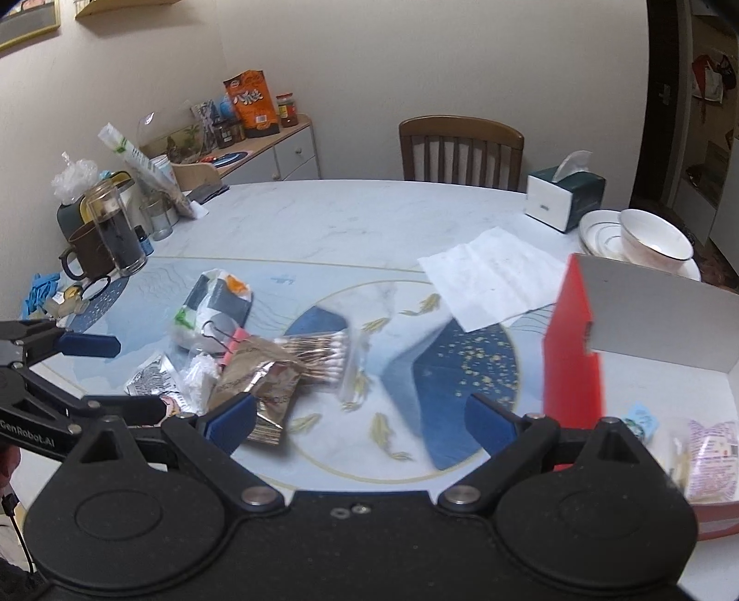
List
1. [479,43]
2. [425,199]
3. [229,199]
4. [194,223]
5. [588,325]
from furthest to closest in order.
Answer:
[479,43] → [229,199] → [194,223] → [425,199] → [588,325]

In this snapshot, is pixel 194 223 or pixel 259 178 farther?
pixel 259 178

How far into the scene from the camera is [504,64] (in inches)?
33.98

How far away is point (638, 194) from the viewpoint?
83.01 inches

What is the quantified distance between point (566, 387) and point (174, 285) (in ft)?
1.72

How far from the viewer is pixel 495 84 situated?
92.6 centimetres

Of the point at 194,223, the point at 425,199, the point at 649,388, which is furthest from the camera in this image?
the point at 194,223

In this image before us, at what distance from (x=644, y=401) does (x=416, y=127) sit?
3.731 feet

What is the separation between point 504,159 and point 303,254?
924 mm

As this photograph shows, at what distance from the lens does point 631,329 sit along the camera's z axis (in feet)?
0.88

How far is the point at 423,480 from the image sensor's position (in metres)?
0.24

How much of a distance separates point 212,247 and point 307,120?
0.91m

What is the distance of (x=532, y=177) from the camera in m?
0.47

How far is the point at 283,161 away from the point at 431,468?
1108 millimetres

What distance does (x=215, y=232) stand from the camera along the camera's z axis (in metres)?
0.60

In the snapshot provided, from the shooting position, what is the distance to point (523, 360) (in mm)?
310

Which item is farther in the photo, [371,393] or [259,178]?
[259,178]

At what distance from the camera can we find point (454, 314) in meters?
0.37

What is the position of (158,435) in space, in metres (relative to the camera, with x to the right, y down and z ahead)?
(-0.055, 0.033, 0.078)

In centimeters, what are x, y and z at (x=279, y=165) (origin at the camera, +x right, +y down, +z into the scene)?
(-27.8, -50.9, 106.2)

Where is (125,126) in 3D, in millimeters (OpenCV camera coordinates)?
(-714, -572, 737)

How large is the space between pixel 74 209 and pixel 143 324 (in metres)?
0.45

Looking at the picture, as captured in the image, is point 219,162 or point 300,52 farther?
point 300,52
